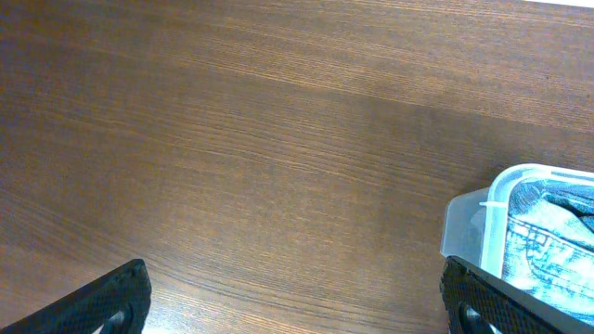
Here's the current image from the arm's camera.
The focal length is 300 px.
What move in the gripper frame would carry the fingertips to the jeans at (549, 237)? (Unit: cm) Right by 18.4 centimeters, down by 6.8 centimeters and forward by 10.2 centimeters
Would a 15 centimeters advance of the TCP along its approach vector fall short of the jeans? No
